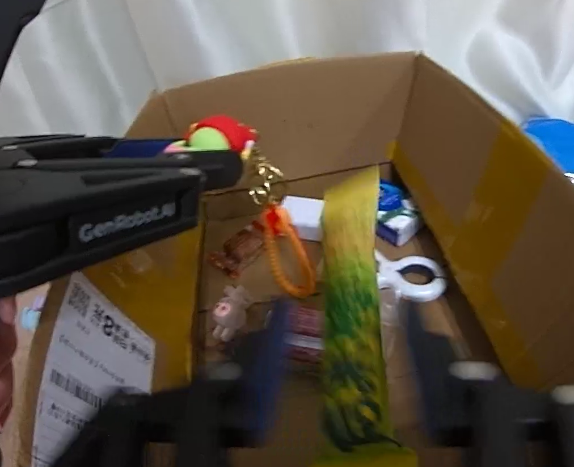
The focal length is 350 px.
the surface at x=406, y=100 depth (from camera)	30.0 centimetres
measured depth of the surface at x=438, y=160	25.3 centimetres
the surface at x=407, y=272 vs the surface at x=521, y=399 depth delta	22.3 centimetres
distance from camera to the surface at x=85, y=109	38.1 centimetres
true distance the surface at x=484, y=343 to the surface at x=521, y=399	19.0 centimetres
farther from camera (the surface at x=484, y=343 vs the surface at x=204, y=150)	the surface at x=484, y=343
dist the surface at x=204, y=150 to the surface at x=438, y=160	18.7 centimetres
